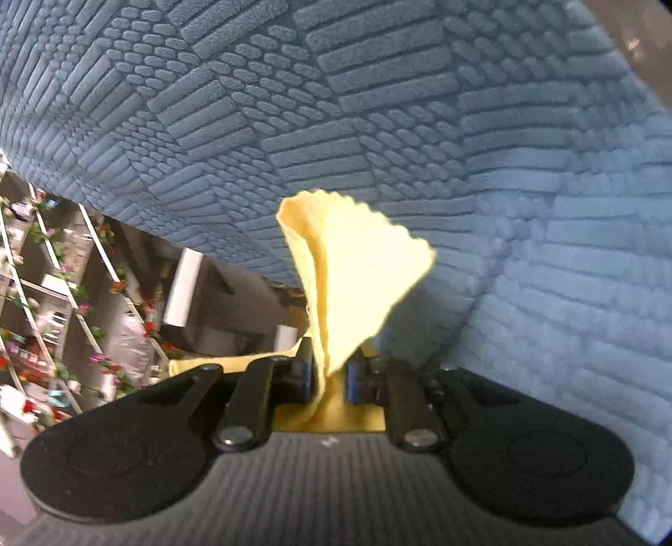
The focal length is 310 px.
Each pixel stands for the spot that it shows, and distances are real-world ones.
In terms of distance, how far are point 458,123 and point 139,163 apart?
24.5 centimetres

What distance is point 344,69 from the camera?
0.134m

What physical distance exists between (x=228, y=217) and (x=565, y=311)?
256mm

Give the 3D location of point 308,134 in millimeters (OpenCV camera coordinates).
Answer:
(-12, -83, 177)

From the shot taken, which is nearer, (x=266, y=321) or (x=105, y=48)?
(x=105, y=48)

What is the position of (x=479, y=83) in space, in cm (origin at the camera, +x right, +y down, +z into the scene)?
(7.3, -9.1, 11.9)

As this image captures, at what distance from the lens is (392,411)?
0.064m

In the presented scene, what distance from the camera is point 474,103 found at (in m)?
0.128

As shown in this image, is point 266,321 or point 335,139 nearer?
point 335,139

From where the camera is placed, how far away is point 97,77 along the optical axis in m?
0.147

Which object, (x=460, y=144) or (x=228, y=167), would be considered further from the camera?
(x=228, y=167)

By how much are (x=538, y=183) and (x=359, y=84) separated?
0.360 ft

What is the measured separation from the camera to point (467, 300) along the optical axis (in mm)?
178

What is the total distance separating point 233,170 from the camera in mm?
218

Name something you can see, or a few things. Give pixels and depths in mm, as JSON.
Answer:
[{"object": "crumpled yellow cleaning cloth", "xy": [357, 273], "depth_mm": 111}]

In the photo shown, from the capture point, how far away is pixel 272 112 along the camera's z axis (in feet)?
0.554

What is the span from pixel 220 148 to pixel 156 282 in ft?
3.276

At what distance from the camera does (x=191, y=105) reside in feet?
0.564
